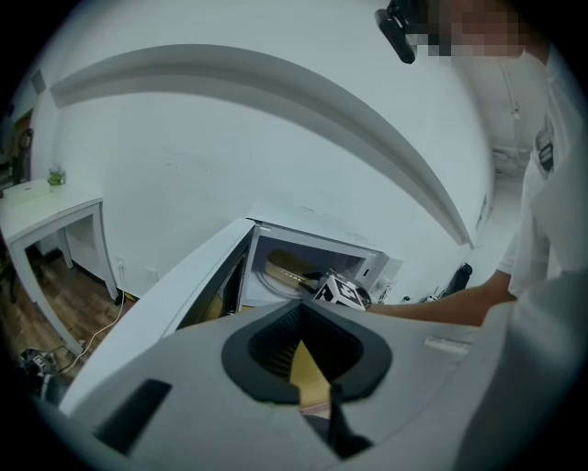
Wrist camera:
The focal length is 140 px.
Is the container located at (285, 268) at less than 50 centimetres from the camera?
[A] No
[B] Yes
B

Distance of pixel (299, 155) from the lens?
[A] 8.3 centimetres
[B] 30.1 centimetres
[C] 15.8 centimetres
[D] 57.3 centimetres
D

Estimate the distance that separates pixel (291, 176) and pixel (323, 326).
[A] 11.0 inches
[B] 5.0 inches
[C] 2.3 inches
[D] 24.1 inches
D

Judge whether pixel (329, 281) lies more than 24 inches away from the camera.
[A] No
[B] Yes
A

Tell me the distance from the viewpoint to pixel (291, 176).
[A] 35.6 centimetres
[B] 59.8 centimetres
B

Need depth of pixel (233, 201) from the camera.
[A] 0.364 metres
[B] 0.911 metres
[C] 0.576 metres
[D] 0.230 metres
C

